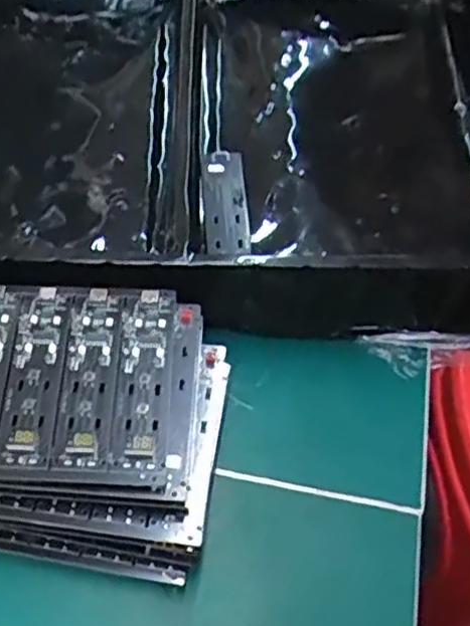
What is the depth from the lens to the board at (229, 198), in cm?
40.2
